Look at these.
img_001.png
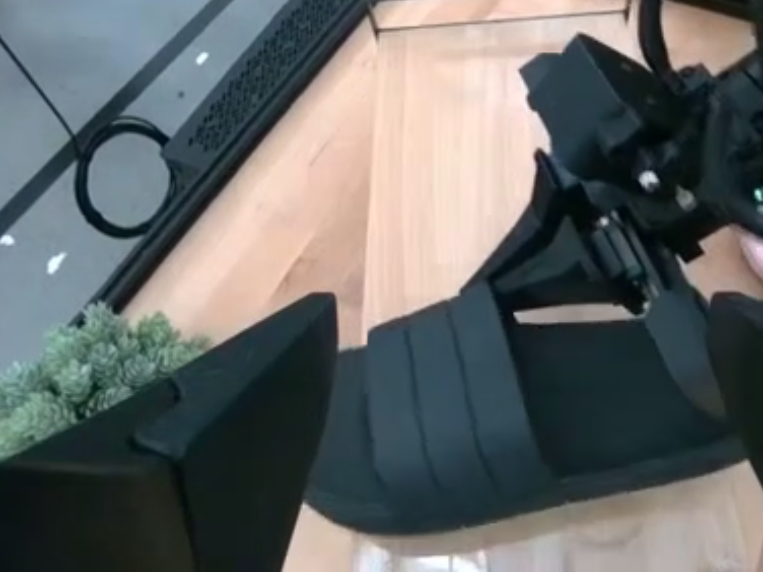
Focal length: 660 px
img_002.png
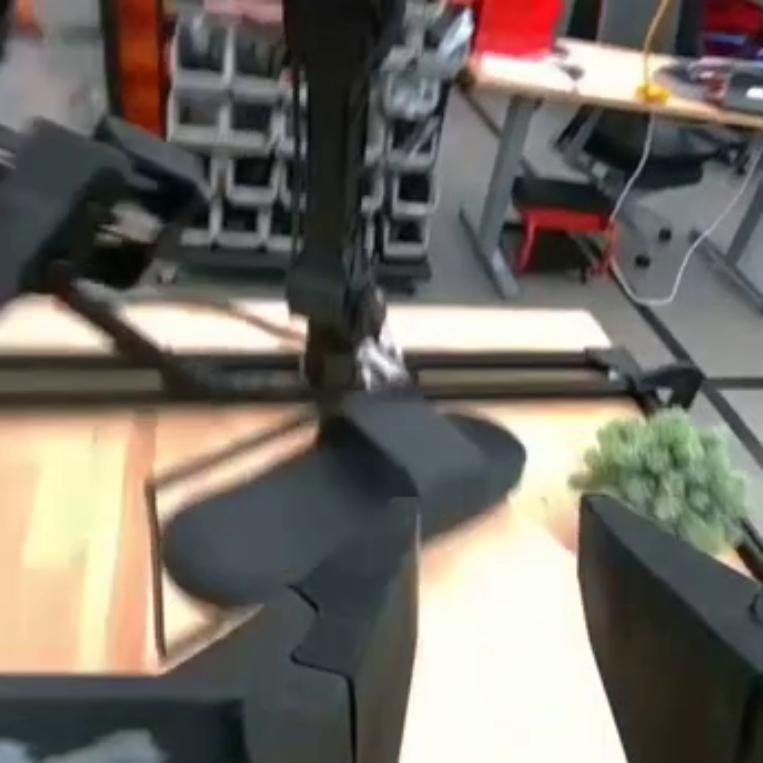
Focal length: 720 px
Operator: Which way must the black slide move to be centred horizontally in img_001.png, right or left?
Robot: left
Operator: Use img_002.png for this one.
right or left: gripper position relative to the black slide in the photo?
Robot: right
